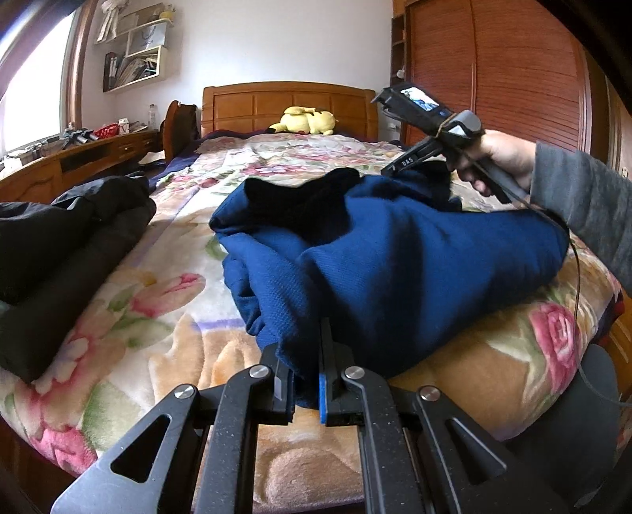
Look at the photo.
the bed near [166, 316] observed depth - 7.2 in
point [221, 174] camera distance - 26.6 in
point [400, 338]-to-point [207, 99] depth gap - 51.1 in
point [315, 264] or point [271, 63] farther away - Point [271, 63]
